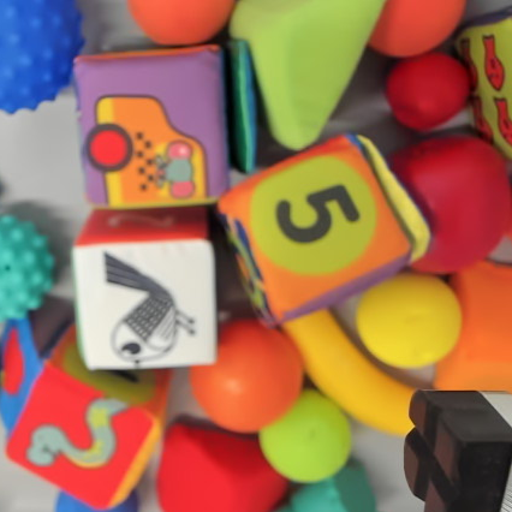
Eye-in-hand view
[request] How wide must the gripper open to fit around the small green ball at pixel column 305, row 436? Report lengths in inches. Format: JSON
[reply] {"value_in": 2.2}
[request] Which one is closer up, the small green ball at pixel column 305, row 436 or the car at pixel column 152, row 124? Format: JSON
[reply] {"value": "car"}
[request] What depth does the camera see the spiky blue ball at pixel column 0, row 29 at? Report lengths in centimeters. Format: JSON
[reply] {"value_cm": 29.4}
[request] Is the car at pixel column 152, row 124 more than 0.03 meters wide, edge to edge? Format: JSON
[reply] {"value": true}
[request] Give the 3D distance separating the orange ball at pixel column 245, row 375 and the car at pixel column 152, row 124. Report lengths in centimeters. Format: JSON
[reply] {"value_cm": 15.9}
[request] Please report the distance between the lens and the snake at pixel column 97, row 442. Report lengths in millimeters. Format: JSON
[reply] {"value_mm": 365}
